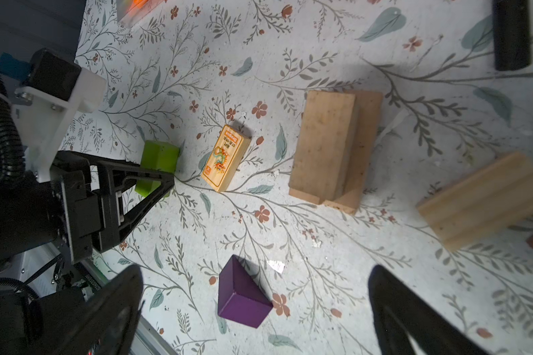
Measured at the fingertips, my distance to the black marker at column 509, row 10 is 7.8 inches.
